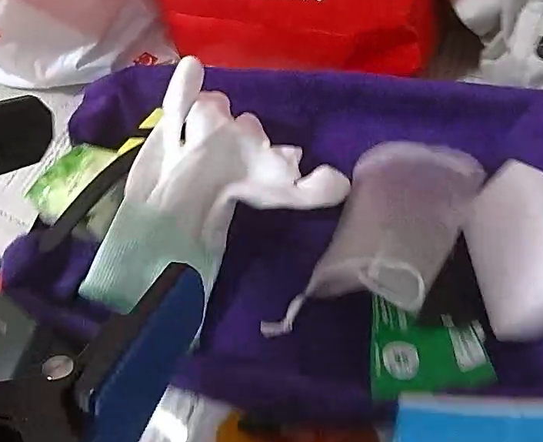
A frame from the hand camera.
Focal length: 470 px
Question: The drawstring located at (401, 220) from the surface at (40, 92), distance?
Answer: about 0.386 m

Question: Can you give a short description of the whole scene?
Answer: Several items lie on purple fabric, including a white glove, a pale mesh pouch with a drawstring, a white object at the right and some green packaging. A red bag and a white plastic bag are behind them. Black and blue gripper parts show at the left and bottom left of the view.

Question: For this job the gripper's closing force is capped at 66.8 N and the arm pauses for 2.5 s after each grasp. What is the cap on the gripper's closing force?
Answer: The gripper's closing force is capped at 66.8 N.

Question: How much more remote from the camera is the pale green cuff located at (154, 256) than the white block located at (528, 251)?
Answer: about 0.060 m

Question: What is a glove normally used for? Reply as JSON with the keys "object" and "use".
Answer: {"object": "glove", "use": "covering and protecting the hand"}

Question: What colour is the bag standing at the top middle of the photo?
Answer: Bright red

